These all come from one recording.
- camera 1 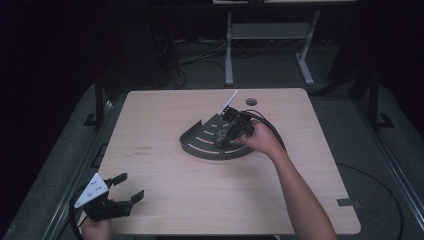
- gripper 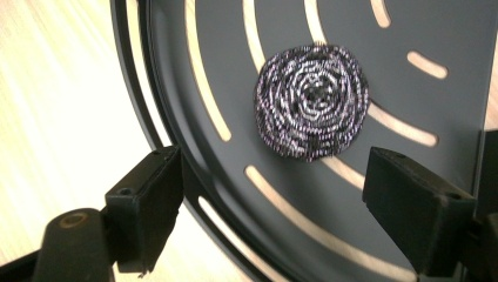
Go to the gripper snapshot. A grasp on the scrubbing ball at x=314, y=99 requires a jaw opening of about 5.6 centimetres.
